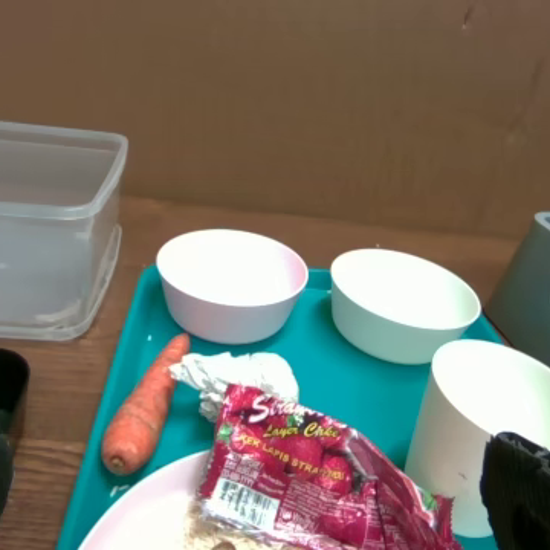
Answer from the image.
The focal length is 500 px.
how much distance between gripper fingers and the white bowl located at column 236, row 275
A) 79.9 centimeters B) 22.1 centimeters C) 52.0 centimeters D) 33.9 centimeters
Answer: D)
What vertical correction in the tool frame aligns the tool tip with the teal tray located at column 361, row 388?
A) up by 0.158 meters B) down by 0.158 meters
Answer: B)
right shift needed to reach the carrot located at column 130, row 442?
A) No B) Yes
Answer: A)
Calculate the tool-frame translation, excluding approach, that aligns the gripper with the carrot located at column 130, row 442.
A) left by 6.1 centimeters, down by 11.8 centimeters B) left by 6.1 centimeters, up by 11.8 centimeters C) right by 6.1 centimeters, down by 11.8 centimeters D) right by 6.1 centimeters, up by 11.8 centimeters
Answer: A)
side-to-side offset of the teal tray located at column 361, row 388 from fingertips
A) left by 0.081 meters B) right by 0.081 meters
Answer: B)
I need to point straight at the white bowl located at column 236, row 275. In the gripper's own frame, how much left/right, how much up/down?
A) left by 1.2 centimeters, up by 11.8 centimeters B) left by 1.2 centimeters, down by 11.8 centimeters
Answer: B)
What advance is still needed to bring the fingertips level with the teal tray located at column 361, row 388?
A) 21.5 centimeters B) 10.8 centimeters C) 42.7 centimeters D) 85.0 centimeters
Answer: A)
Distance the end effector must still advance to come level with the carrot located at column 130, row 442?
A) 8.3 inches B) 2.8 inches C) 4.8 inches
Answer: C)
